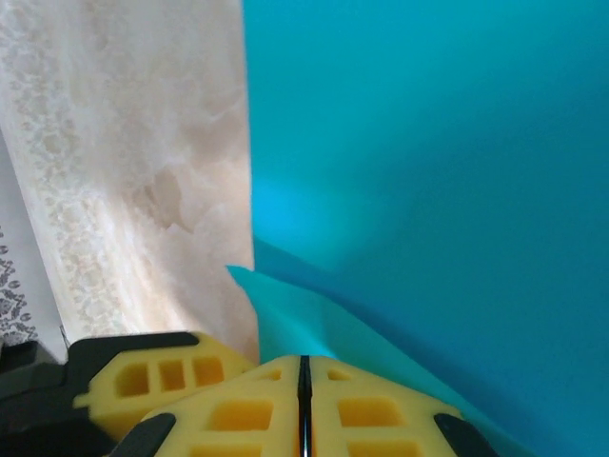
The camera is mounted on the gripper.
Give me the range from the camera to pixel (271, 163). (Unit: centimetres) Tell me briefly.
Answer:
Roughly 10.5cm from the viewpoint.
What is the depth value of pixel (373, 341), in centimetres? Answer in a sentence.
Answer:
It's 9.1cm away.
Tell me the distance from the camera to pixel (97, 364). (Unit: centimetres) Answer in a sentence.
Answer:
That's 11.3cm.
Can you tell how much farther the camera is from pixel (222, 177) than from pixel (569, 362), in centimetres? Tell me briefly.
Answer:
by 6.4cm
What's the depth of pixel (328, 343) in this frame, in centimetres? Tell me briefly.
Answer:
Roughly 10.2cm from the viewpoint.
